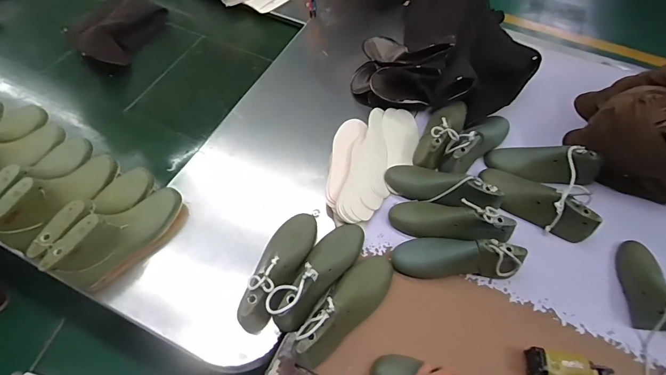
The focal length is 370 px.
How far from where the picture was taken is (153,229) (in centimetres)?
75.0

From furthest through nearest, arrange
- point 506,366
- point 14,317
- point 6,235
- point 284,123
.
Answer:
point 14,317 → point 284,123 → point 6,235 → point 506,366

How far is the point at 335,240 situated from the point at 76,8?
130.3 cm

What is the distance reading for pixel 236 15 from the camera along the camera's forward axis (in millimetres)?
1268

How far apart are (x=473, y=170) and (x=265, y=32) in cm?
83.0

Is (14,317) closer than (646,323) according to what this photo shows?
No

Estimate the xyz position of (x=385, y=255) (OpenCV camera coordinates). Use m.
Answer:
(0.104, 0.136, 0.735)

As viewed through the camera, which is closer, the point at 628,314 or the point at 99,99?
the point at 628,314

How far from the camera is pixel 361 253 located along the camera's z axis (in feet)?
2.476

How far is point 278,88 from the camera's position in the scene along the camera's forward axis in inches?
39.76

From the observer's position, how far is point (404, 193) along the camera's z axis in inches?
31.65

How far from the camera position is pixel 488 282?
71.6 centimetres

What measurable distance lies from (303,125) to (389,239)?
373mm

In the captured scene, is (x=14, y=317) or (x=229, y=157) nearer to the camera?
(x=229, y=157)

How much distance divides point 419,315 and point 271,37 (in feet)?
3.291

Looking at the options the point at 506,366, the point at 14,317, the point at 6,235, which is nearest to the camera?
the point at 506,366

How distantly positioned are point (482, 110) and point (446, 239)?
0.405 meters

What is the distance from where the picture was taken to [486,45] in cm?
100.0

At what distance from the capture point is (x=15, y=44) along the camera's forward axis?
1264 mm

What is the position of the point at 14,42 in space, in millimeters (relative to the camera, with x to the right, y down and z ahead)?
(-1088, -494, 1265)

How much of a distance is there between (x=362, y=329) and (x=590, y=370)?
0.368m

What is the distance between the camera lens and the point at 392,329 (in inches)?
25.80

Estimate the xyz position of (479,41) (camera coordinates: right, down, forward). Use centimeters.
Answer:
(39.8, -39.7, 100.9)
